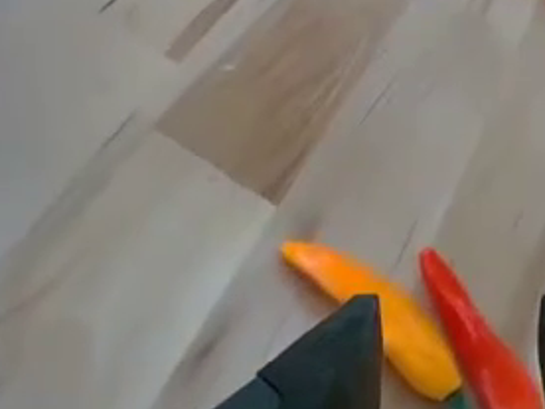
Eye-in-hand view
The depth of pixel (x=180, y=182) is 17.0 centimetres.
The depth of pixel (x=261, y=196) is 17.5 centimetres.
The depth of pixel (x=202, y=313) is 15.7 centimetres.
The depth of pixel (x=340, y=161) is 18.7 centimetres.
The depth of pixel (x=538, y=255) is 19.4 centimetres.
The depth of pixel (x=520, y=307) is 18.3 centimetres.
